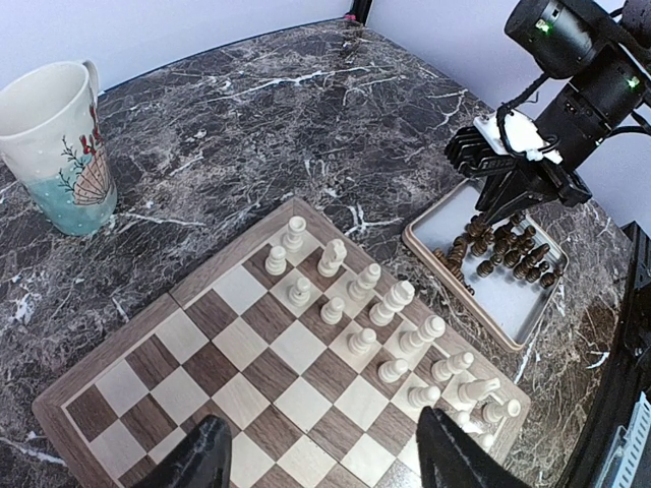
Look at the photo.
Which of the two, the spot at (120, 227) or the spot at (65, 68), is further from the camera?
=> the spot at (120, 227)
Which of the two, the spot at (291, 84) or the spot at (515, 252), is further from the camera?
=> the spot at (291, 84)
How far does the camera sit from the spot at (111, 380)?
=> about 0.201 m
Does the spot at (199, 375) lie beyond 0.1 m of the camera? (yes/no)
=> yes
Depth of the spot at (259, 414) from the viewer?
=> about 0.213 m
